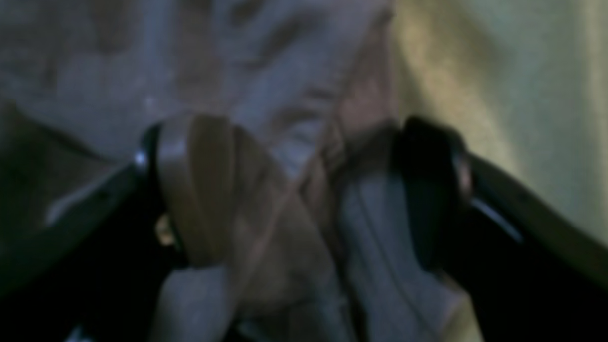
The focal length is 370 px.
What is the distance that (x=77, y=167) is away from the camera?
10.9 cm

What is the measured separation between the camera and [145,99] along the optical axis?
0.102 metres

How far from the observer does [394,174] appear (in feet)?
0.335

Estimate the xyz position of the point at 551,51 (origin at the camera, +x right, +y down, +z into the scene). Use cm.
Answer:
(7.5, -3.6, 10.7)

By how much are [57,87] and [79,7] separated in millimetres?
24

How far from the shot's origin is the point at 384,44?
0.372 feet

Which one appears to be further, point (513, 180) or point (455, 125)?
point (455, 125)

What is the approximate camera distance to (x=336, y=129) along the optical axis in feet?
0.324

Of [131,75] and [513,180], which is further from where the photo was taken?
[131,75]

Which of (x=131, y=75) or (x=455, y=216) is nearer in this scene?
(x=455, y=216)

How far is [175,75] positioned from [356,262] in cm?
7.1

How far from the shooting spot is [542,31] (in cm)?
10.7

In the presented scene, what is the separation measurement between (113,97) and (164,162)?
41 millimetres

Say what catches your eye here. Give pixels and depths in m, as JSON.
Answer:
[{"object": "table", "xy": [556, 61], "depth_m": 0.107}, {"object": "t-shirt", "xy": [89, 28], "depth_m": 0.097}]

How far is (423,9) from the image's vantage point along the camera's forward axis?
11.2 centimetres

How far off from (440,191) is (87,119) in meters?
0.098

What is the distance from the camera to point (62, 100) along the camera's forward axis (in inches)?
4.16

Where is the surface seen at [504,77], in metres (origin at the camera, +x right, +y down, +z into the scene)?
(0.062, -0.029, 0.111)
